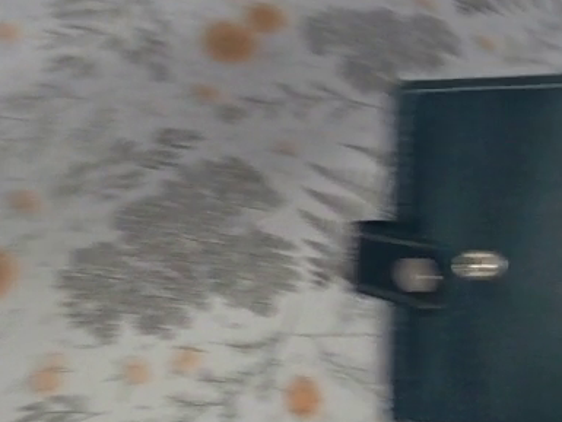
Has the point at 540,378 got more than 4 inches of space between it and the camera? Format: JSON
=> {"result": true}
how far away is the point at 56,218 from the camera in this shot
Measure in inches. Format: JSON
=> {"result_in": 13.8}
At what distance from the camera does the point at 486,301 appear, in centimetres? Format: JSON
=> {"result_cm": 19.0}
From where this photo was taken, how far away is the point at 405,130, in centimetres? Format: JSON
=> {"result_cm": 18.8}
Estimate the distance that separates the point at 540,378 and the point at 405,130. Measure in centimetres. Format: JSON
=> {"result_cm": 7.9}
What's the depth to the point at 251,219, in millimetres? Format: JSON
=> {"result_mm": 392}
